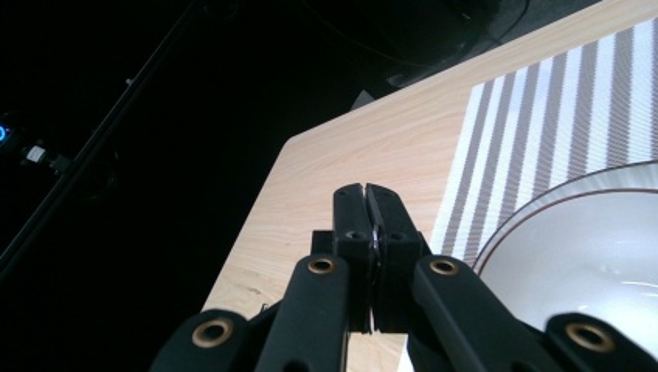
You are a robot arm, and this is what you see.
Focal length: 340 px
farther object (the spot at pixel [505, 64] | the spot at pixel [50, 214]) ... The spot at pixel [50, 214]
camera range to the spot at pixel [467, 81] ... 394 millimetres
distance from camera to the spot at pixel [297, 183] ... 617 millimetres
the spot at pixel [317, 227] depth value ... 484 millimetres
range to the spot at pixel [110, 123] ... 1058 millimetres
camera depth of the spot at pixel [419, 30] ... 1538 millimetres
